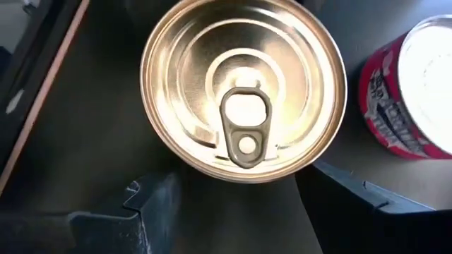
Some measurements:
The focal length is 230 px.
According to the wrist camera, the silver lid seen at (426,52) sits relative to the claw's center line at 5.0 cm up.
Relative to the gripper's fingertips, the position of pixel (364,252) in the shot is lower.
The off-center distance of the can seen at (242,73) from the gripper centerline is 0.3 cm to the left.
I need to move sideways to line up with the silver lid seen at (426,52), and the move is 11.1 cm to the right.
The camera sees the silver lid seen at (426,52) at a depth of 13.8 cm.
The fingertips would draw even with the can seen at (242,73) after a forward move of 0.5 cm.
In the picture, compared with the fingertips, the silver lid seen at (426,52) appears higher.
